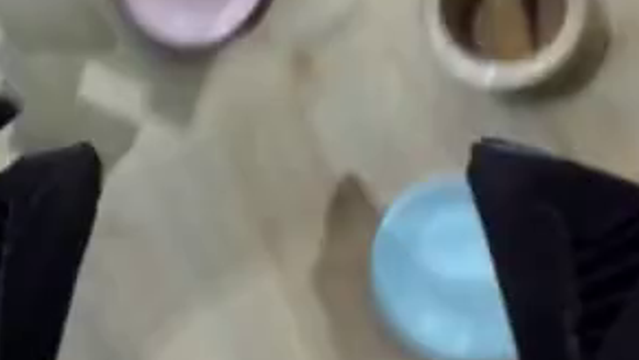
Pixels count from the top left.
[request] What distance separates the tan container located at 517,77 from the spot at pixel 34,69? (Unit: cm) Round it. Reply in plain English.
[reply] Roughly 26cm.
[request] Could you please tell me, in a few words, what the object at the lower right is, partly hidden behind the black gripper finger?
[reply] A round light blue dish
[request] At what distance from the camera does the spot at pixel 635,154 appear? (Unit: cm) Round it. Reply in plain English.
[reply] Roughly 33cm.
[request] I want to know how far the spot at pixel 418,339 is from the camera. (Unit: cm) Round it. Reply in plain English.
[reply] It's roughly 36cm from the lens.
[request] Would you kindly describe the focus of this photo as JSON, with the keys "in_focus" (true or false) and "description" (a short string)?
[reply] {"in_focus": false, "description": "blurry throughout, with soft edges and little fine detail"}
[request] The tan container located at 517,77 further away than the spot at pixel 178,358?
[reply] no
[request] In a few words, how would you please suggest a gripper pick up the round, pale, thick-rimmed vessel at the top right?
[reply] Pinch its rim gently, keeping it upright
